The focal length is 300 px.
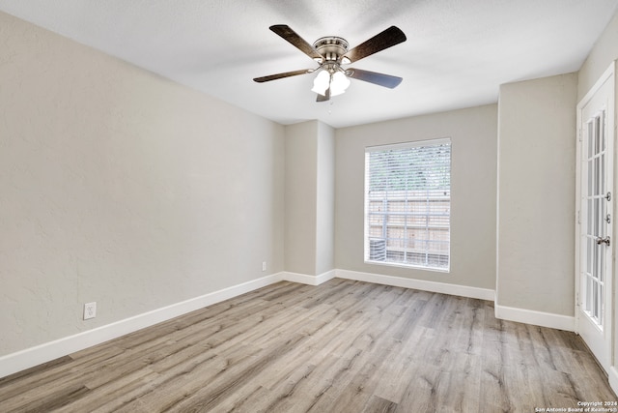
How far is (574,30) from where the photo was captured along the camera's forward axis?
88.6 inches

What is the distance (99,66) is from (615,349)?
14.6 feet

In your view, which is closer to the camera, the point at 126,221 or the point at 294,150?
the point at 126,221

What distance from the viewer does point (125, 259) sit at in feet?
9.23

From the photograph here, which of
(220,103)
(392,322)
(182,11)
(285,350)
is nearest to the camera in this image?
(182,11)

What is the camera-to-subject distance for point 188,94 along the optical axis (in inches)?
134

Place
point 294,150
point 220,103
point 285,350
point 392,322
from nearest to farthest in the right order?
point 285,350, point 392,322, point 220,103, point 294,150

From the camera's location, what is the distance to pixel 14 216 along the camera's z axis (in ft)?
7.07

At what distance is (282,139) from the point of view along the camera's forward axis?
4910 millimetres

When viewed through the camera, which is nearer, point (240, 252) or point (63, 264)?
point (63, 264)

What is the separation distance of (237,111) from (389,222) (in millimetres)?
2814

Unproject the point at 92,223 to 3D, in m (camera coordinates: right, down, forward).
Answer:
(-1.86, 0.15, 2.58)

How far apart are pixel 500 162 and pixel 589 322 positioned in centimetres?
166

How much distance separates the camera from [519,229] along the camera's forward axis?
3.19 meters

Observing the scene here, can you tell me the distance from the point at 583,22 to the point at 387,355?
2880 millimetres

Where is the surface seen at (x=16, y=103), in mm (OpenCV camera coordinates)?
(-2105, -745, 2164)

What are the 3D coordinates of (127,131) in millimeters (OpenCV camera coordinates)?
(-1706, -710, 2830)

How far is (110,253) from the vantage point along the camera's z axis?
2.70 metres

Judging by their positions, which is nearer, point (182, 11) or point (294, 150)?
point (182, 11)

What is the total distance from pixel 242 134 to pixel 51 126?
2.14m

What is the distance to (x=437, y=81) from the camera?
320cm

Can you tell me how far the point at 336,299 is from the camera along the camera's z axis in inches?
155

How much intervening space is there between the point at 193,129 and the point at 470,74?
3.03m
